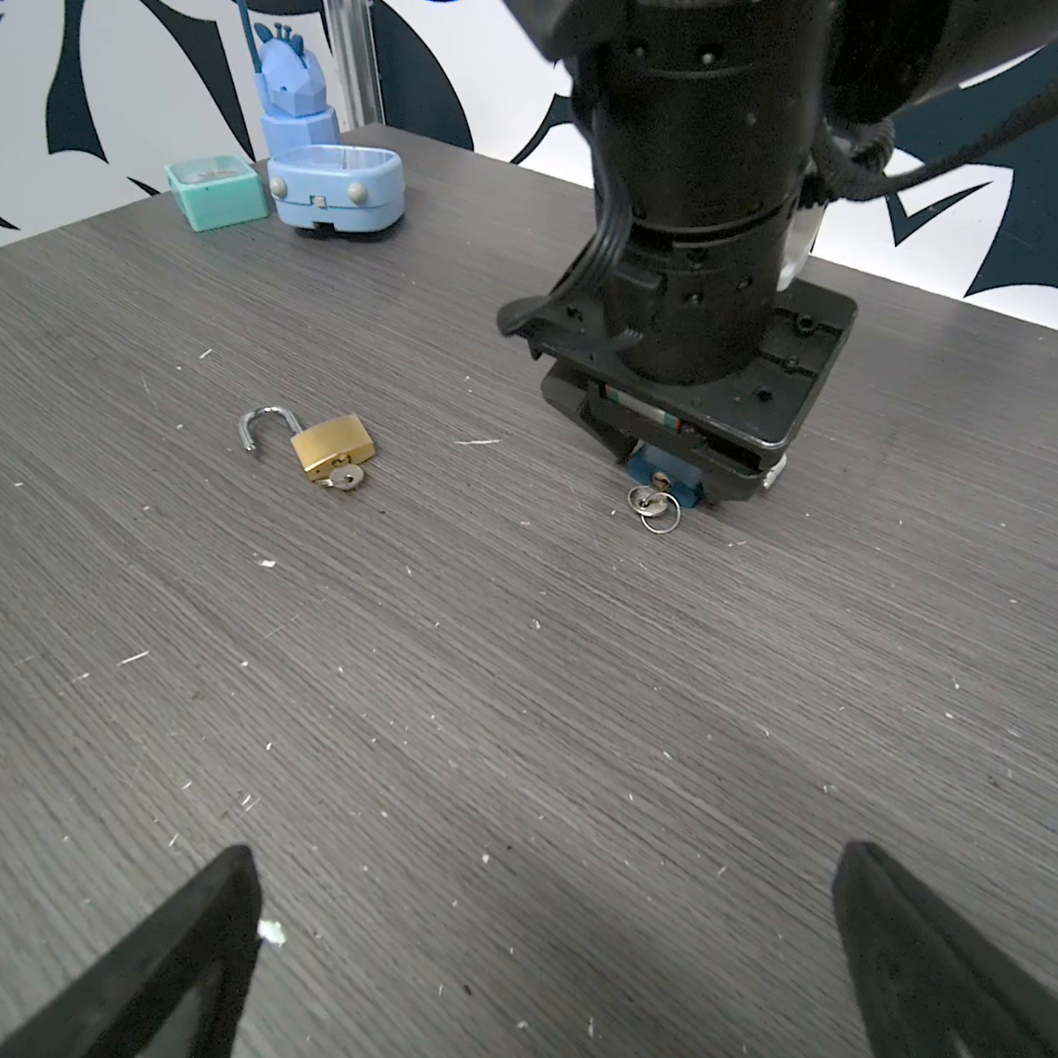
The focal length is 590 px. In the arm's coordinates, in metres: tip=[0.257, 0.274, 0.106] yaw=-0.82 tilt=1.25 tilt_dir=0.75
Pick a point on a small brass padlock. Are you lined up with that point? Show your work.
Small brass padlock: pixel (330, 446)
Spot straight below the gripper: (551, 998)
Offset right in the image: about -0.108 m
Offset up in the image: about 0.208 m
Image right, in the arm's axes = (cos(yaw), sin(yaw)) = (cos(-0.82), sin(-0.82)) = (0.682, -0.731)
Image up, in the arm's axes = (-sin(yaw), cos(yaw)) = (0.731, 0.682)
Move = offset right * image right + offset up * image up = -0.108 * (0.682, -0.731) + 0.208 * (0.731, 0.682) = (0.078, 0.221) m
New position = tip + move = (0.257, 0.274) + (0.078, 0.221) = (0.335, 0.495) m
Length of the move = sqrt(0.078^2 + 0.221^2) = 0.234 m
Lined up (within 0.02 m)? 0.234 >= 0.02, so no
